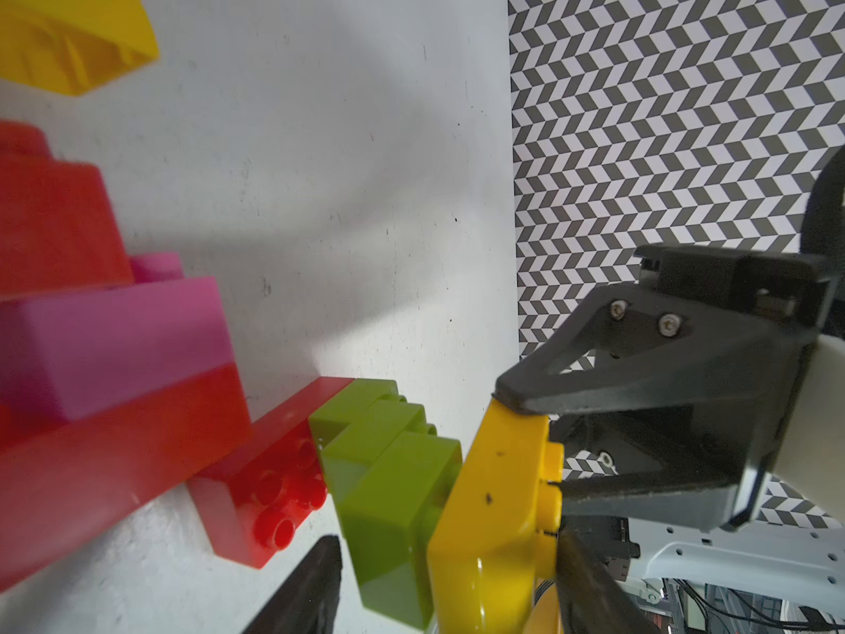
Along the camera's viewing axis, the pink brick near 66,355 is 6 cm out.
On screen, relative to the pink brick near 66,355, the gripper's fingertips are lower.
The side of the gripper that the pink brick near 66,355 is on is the left.
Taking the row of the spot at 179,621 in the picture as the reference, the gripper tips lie above it.
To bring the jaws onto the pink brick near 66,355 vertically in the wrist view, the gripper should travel 6 cm up.
